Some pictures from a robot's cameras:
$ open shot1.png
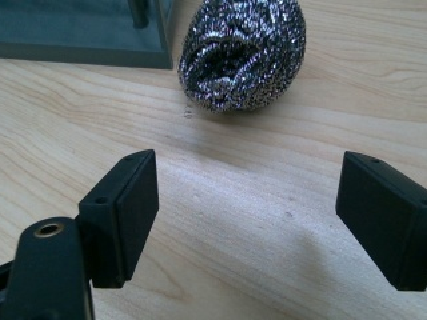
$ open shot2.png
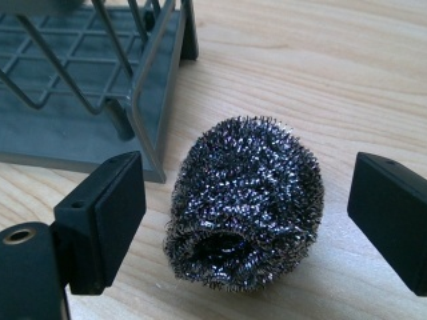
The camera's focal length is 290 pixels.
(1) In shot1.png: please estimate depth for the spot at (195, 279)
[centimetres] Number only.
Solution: 12
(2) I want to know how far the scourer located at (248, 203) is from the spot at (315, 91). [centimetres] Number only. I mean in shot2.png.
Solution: 11
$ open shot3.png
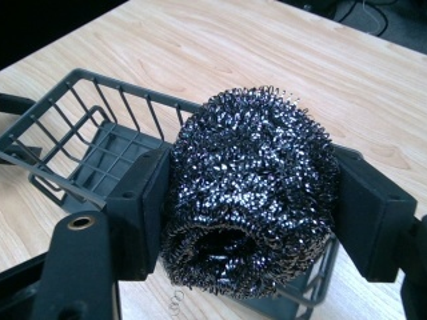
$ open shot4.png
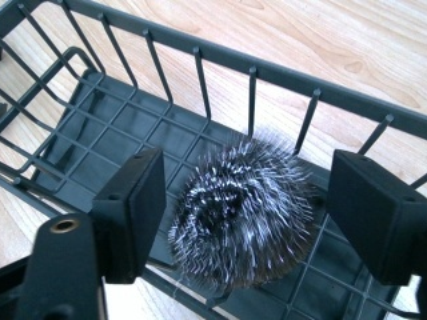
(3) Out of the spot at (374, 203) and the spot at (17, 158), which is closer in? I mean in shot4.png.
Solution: spot at (374, 203)
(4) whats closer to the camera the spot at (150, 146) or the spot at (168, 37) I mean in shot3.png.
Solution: spot at (150, 146)
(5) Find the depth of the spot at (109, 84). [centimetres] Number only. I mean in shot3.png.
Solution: 23
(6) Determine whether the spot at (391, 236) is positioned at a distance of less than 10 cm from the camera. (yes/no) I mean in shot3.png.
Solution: Yes.
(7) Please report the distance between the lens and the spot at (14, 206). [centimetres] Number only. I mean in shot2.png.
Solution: 16
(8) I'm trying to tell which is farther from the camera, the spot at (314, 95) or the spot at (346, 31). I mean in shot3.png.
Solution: spot at (346, 31)
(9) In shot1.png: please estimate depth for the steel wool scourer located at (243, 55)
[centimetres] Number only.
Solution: 12
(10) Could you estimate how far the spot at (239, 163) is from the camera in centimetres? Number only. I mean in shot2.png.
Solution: 10
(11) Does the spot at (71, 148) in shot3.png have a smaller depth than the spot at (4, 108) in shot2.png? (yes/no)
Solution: No.
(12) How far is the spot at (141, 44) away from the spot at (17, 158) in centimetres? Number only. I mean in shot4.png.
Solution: 14
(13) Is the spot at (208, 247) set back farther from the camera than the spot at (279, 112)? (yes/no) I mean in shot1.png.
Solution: No.
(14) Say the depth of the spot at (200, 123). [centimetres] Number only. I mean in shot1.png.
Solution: 16
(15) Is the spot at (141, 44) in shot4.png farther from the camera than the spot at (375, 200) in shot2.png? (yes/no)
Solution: Yes.
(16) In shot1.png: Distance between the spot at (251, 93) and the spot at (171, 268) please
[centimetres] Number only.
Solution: 8
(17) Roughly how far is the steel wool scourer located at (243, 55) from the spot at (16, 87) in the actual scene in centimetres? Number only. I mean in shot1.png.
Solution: 15
